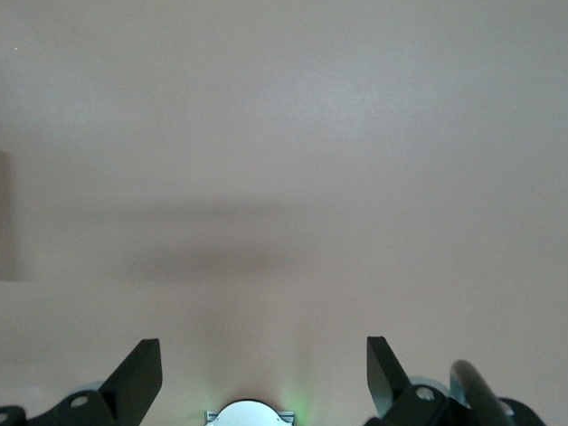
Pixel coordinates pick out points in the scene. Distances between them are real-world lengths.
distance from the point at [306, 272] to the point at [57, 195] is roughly 48.6 cm
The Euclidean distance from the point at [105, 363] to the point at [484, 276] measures 77.3 cm.
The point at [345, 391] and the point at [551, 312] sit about 43.1 cm from each other.
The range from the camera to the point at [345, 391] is 71.1 cm.
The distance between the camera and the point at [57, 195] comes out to 65.0 cm.
